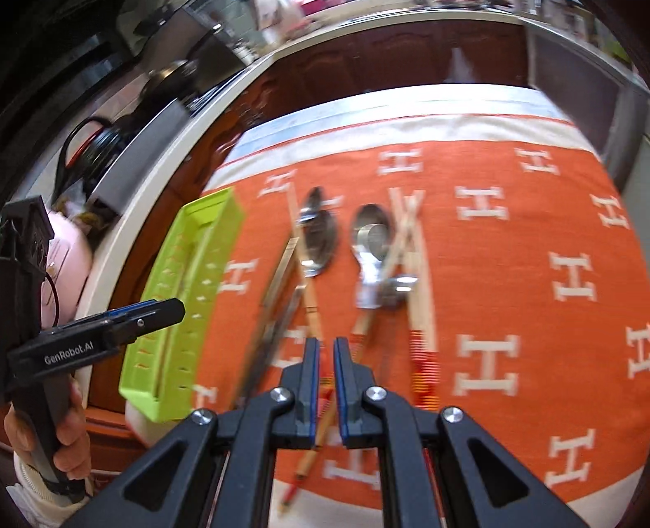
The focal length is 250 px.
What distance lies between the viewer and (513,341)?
14.1cm

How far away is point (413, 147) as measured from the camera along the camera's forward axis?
27.8cm

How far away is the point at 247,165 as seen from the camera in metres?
0.424

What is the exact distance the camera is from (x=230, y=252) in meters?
0.310

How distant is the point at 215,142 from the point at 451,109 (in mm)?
579

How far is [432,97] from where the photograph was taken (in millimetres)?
333

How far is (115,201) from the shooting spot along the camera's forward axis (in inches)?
14.60

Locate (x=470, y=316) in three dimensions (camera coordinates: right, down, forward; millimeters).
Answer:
(110, 38, 165)

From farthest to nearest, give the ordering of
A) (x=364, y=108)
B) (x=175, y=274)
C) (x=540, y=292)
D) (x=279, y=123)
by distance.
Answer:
(x=279, y=123) → (x=364, y=108) → (x=175, y=274) → (x=540, y=292)

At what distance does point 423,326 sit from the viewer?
173mm

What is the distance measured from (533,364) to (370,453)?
0.137 metres

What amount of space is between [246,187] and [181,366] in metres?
0.283

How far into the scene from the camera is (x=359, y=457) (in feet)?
0.470

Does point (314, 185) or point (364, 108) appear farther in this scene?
point (364, 108)

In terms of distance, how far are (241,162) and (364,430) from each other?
486 mm

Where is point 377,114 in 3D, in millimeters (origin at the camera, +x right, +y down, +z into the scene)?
(85, -242, 351)

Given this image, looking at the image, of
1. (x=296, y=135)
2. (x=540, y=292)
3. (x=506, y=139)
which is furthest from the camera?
(x=296, y=135)

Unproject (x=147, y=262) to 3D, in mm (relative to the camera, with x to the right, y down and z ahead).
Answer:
(-359, -9, 419)

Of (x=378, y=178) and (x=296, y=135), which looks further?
(x=296, y=135)

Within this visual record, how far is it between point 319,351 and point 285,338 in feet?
0.388

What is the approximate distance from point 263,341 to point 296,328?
35 mm

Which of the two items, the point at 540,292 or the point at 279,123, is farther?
the point at 279,123

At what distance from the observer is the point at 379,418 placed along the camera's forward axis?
0.069 meters
